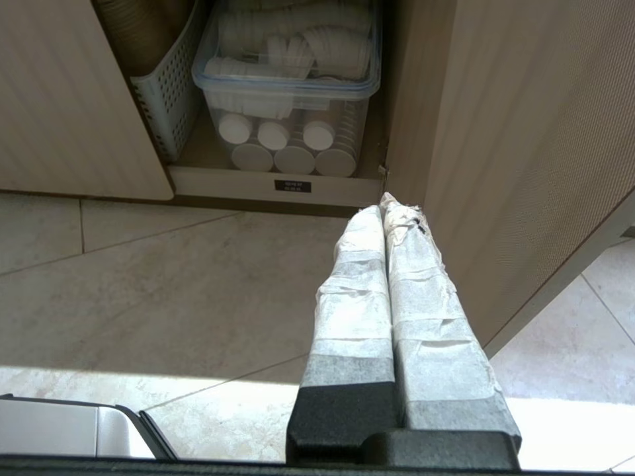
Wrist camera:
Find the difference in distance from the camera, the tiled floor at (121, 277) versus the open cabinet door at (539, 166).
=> 605 mm
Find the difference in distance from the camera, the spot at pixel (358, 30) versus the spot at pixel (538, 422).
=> 122 mm
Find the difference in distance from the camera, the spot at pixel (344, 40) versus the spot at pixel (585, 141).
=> 584 mm
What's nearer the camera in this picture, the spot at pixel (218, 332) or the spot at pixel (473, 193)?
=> The spot at pixel (473, 193)
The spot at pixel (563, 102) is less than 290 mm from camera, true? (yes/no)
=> Yes
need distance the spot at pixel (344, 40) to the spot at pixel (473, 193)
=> 556 mm
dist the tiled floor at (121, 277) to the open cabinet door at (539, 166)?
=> 794 mm
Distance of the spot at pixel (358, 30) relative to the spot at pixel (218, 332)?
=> 620 mm
